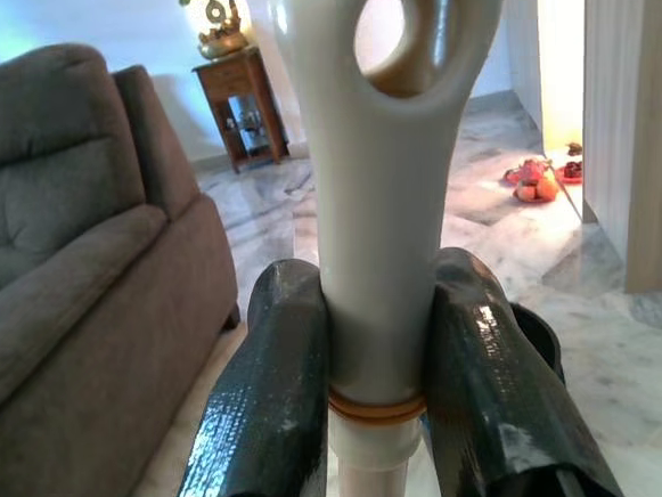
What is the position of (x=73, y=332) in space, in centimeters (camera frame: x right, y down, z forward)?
(-48.3, 15.7, 87.5)

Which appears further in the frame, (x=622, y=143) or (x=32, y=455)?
(x=622, y=143)

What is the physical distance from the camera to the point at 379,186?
0.217 feet

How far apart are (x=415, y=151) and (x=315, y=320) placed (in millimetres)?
30

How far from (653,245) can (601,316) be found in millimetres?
209

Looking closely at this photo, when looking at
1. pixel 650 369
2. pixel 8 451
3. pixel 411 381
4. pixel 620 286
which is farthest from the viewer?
pixel 620 286

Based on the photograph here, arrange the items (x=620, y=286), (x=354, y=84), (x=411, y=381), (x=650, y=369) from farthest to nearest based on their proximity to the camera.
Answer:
(x=620, y=286) > (x=650, y=369) > (x=411, y=381) > (x=354, y=84)

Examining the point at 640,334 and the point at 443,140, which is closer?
the point at 443,140

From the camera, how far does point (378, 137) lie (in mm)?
62

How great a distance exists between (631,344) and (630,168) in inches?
16.13

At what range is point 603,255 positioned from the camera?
4.426 ft

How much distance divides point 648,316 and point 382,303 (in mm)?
1292

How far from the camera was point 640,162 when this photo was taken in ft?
3.32

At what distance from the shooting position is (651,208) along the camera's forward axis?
1.04 metres

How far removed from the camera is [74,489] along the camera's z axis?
0.85 m

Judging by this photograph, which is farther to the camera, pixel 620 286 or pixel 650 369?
pixel 620 286

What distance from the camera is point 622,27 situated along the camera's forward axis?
1.05 m

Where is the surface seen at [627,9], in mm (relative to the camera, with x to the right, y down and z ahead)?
(651, -525, 1012)

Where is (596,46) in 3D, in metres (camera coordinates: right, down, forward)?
(0.711, -0.542, 1.232)

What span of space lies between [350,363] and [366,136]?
0.04 meters

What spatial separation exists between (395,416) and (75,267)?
96.6 cm

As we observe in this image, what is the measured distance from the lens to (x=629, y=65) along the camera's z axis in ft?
3.37

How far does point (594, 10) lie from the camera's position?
47.87 inches
